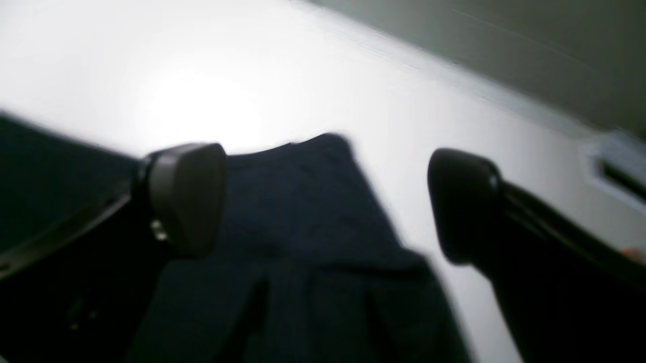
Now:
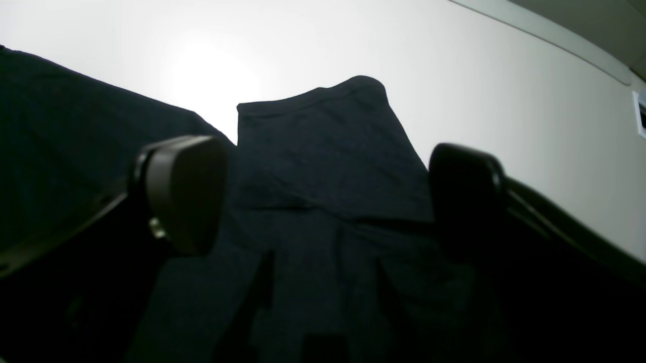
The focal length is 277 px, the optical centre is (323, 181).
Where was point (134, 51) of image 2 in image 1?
[117, 105]
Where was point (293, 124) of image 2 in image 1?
[267, 175]
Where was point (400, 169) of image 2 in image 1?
[366, 218]
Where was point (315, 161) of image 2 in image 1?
[286, 210]
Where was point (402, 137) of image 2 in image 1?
[368, 188]
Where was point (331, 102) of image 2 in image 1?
[301, 155]
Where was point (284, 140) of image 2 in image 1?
[257, 191]
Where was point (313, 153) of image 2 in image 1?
[284, 203]
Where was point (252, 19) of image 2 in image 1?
[232, 77]
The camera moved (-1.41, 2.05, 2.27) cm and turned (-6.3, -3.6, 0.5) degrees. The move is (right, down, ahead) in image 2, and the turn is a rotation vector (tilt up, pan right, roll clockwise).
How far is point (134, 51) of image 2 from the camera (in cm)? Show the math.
In image 1: (117, 105)
Lens distortion: small
Corrected for the turn = (117, 105) rotated by (6.3, 3.6, -0.5) degrees = (135, 77)
Shift in y = 77 - 51 = 26 px
Pixels from centre = 77 - 181 = -104 px
Depth = (focal length * move down - pixels from centre * move ahead) / shift = (277 * 2.05 - (-104) * 2.27) / 26 = (567.85 - (-236.08)) / 26 = 803.93 / 26 = 30.9 cm
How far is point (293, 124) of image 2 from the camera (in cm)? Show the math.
In image 1: (267, 175)
Lens distortion: small
Corrected for the turn = (267, 175) rotated by (6.3, 3.6, -0.5) degrees = (284, 145)
Shift in y = 145 - 124 = 21 px
Pixels from centre = 145 - 181 = -36 px
Depth = (focal length * move down - pixels from centre * move ahead) / shift = (277 * 2.05 - (-36) * 2.27) / 21 = (567.85 - (-81.72)) / 21 = 649.57 / 21 = 30.9 cm
